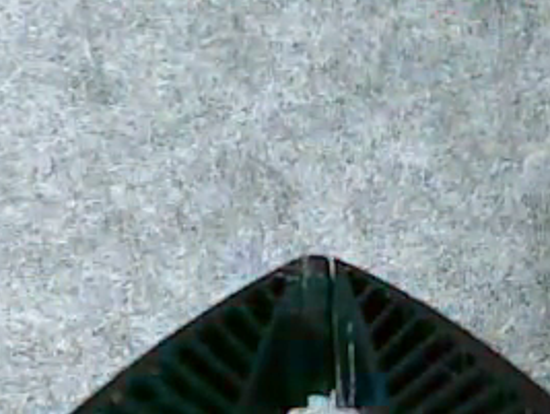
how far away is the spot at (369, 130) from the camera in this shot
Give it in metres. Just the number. 0.232
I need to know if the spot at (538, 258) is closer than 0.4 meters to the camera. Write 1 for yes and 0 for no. 1
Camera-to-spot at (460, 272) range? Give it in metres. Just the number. 0.246
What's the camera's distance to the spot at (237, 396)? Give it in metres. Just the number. 0.106
